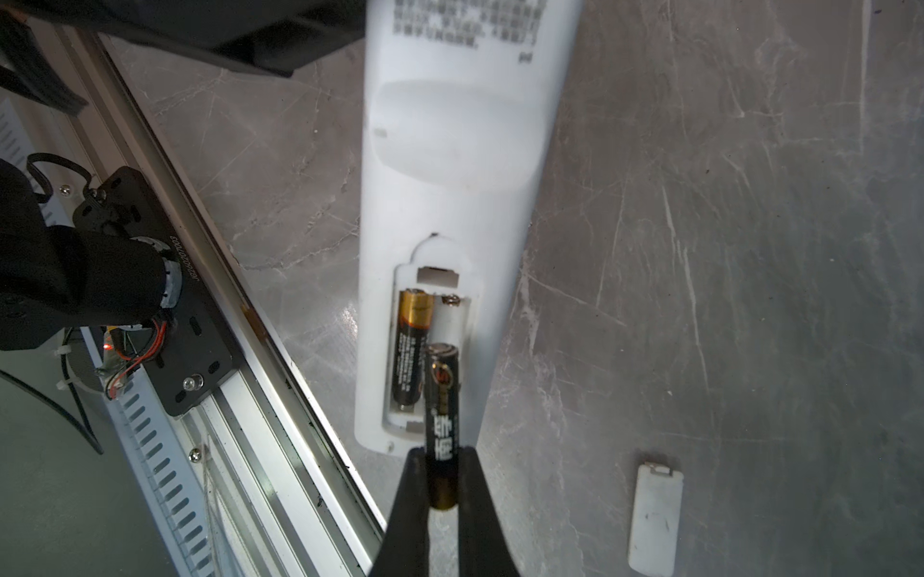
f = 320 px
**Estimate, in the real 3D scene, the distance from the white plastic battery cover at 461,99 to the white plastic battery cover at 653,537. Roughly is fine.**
About 25 centimeters

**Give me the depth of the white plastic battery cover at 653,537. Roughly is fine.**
About 19 centimeters

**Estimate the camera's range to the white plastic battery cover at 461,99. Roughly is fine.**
About 8 centimeters

